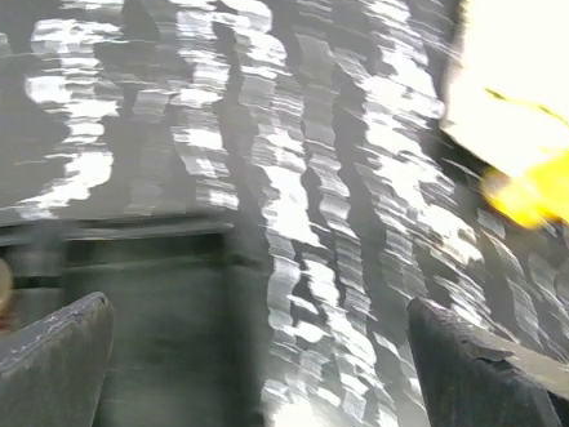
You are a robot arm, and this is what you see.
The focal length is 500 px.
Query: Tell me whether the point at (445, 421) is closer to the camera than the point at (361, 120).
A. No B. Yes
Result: B. Yes
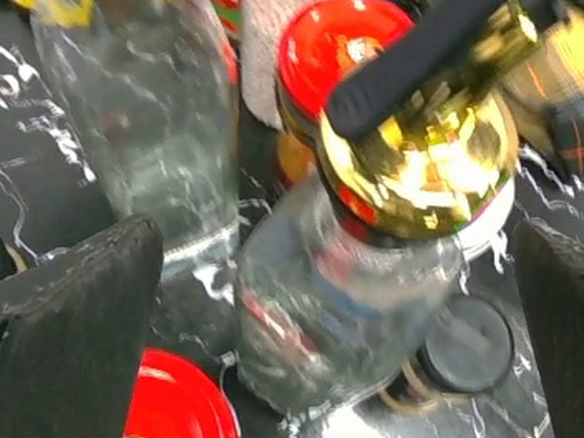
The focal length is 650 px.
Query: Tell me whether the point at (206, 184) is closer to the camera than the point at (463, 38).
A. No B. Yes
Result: A. No
